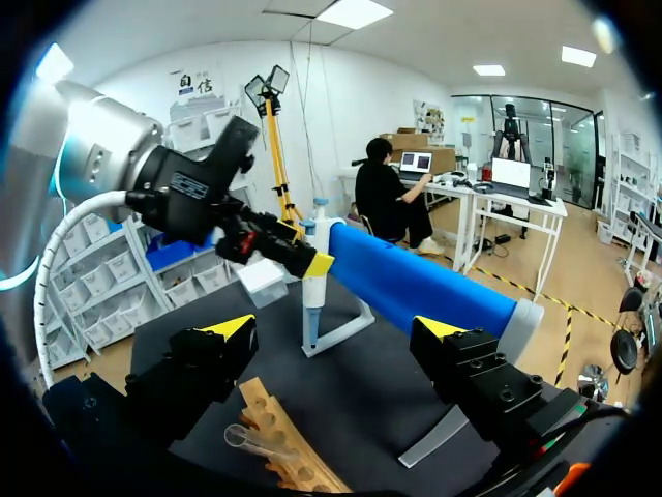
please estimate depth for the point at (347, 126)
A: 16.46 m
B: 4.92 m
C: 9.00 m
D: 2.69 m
D: 2.69 m
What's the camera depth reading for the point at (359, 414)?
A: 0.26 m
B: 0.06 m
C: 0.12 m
A: 0.26 m
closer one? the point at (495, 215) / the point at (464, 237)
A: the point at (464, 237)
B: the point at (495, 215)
B: the point at (495, 215)
